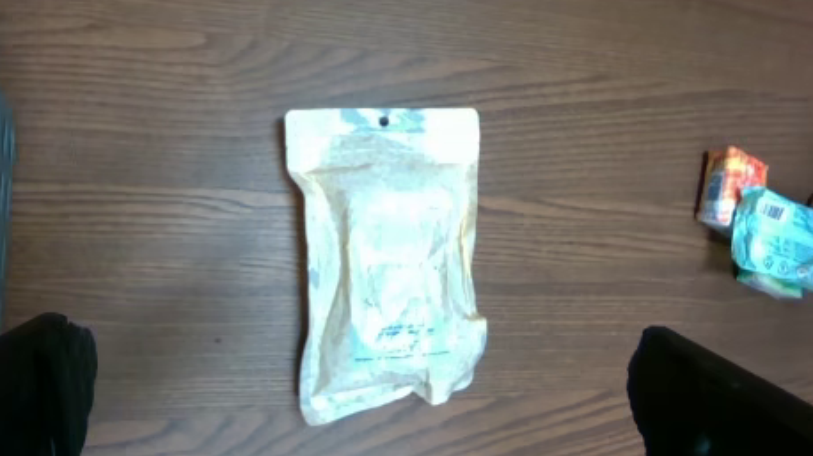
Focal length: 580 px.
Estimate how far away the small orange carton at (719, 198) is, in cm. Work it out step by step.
Physical span ≈ 8.0 cm
Edges: (705, 224), (745, 153)
Apparent span = √((745 - 705)² + (224 - 153)²) = 81 px
Depth = focal length × physical span / apparent span = 580 × 8.0 / 81 = 57.3 cm
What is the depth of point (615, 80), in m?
0.553
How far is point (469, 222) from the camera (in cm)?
45.5
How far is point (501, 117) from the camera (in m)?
0.512
